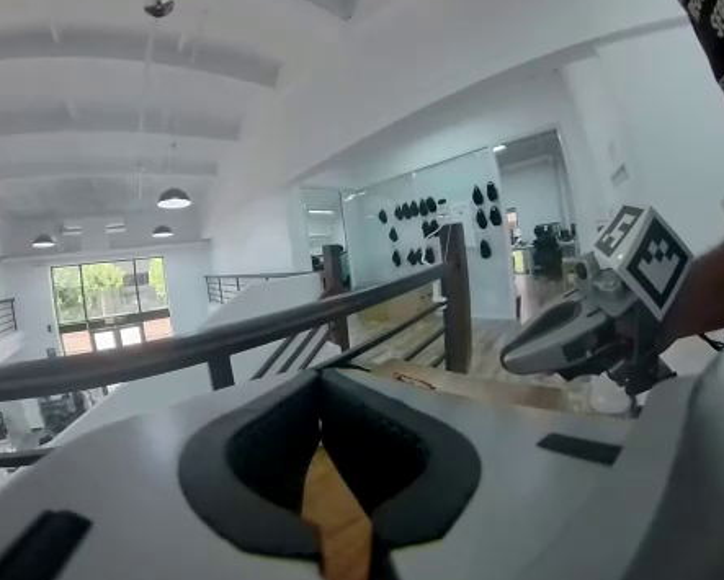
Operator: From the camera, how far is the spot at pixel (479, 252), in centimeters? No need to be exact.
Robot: 345 centimeters
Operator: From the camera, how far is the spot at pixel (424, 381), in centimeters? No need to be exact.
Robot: 81 centimeters
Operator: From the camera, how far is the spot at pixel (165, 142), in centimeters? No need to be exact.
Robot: 301 centimeters
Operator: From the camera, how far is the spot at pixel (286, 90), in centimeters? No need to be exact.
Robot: 251 centimeters
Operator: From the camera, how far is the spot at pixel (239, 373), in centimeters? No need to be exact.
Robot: 202 centimeters
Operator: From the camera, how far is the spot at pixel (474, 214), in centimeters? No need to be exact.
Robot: 336 centimeters
